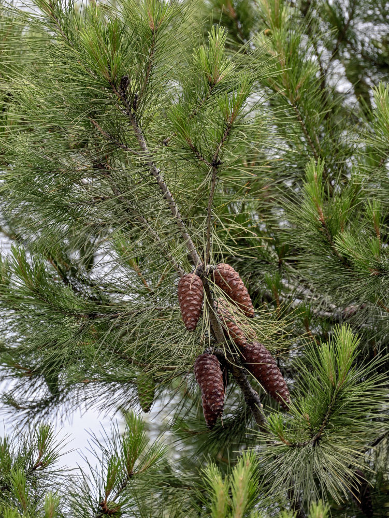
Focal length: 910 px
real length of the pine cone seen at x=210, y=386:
8.8 cm
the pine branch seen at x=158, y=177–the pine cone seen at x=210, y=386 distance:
28.1 cm
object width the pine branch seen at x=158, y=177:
0.9 cm
